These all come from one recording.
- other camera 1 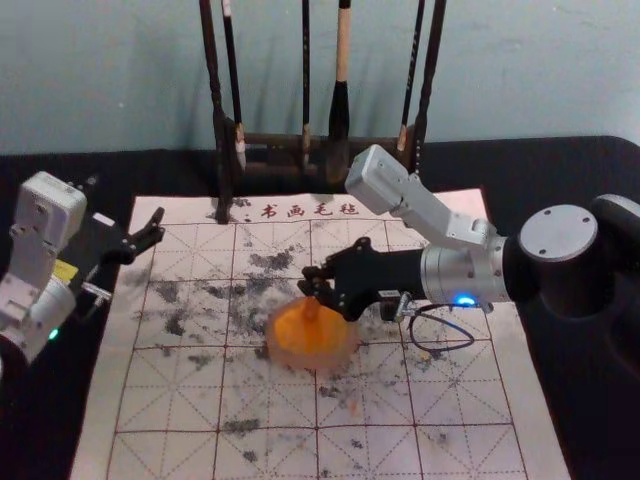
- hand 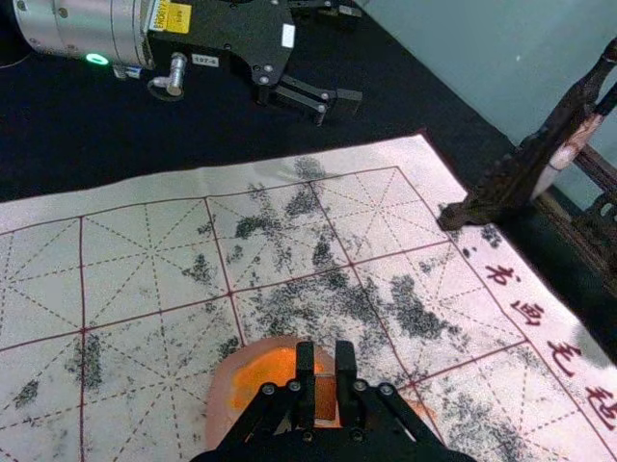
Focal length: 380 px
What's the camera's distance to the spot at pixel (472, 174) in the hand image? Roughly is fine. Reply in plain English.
The camera is 15 inches from the spot at pixel (472, 174) in the hand image.
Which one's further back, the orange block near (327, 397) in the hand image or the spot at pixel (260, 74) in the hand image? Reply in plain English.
The spot at pixel (260, 74) in the hand image, I'd say.
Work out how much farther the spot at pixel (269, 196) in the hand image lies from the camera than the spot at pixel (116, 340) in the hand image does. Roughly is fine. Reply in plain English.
About 4 inches.
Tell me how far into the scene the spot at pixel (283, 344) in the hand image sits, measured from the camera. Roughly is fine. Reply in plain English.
About 9 inches.
